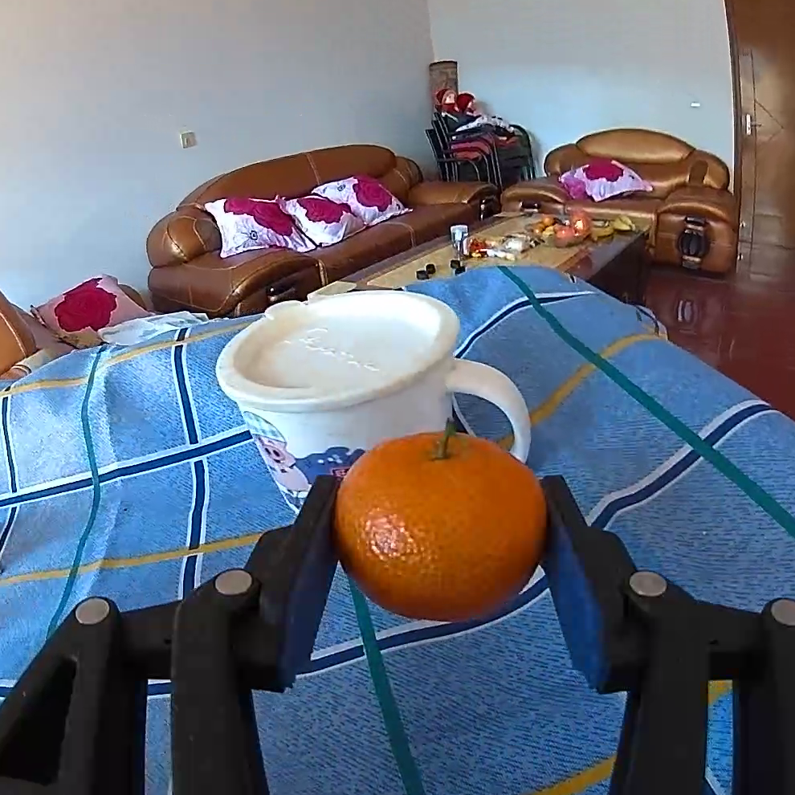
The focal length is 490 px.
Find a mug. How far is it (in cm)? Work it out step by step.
Pixel: (325, 377)
Edge pixels: (241, 412), (488, 365)
Size in pixels = √((488 − 241)² + (412 − 365)²) = 251 px
Actual size ≈ 9.6 cm
Distance = focal length × actual size / size in pixels = 490 × 9.6 / 251 = 18.7 cm
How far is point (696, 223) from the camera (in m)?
2.54
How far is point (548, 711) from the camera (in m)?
0.13
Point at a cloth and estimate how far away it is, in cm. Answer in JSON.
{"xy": [512, 744], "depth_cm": 12.1}
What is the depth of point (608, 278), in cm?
164.2
